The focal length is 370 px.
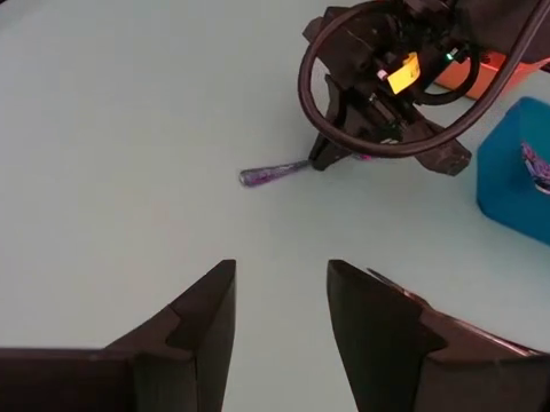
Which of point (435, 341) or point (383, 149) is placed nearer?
point (435, 341)

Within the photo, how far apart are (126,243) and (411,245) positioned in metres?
0.248

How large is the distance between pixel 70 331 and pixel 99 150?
0.150 meters

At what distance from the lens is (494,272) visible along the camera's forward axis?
0.358 m

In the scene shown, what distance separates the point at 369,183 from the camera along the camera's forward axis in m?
0.371

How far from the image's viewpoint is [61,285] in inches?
9.58

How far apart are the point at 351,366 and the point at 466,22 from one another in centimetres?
24.7

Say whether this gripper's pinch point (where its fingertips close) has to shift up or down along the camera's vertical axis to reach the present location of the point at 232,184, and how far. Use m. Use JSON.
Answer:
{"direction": "up", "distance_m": 0.039}

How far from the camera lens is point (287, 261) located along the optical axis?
303mm

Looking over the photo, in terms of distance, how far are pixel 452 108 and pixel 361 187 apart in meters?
0.198

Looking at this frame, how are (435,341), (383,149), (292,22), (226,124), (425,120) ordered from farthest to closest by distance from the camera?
(292,22)
(226,124)
(425,120)
(383,149)
(435,341)

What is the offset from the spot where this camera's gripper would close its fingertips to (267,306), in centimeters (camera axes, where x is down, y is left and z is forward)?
(5.5, 0.7, 16.9)

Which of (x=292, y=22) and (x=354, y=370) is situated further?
(x=292, y=22)

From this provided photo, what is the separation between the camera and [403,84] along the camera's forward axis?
265 mm

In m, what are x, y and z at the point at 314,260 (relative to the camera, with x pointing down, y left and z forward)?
(0.045, -0.032, 0.310)

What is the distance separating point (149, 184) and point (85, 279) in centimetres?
9.1

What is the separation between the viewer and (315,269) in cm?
30.7

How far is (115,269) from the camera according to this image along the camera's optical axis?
0.259m

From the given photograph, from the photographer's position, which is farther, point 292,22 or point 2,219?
point 292,22

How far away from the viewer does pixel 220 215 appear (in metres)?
0.306

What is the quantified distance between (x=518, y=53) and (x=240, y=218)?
211mm

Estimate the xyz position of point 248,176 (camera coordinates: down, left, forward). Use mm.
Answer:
(-26, 25, 333)

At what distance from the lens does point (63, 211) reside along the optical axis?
0.884ft

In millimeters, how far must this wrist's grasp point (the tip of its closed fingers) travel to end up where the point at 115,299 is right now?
185

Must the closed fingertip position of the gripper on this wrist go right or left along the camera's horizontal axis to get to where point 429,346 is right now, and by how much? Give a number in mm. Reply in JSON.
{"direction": "right", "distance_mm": 23}

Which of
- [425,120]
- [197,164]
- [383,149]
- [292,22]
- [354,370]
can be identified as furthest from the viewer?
[292,22]

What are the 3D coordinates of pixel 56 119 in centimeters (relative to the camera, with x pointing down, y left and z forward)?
(-7.5, 19.0, 30.8)
